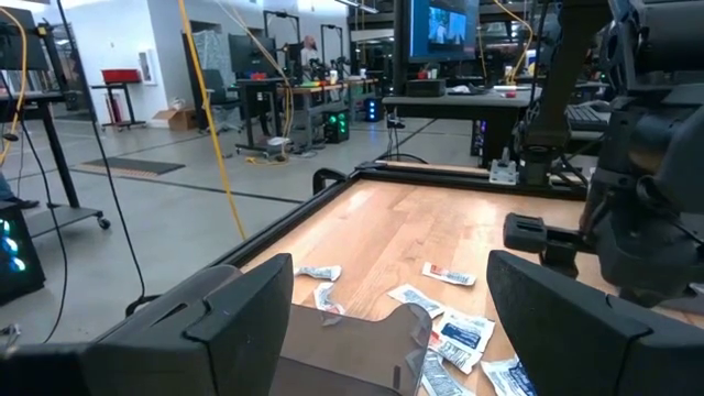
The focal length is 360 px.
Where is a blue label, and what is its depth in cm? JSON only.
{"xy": [460, 334], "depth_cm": 33.4}
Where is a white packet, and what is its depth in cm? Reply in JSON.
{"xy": [404, 293], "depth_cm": 40.1}
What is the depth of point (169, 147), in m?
5.023
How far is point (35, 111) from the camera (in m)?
2.184
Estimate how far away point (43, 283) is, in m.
1.992
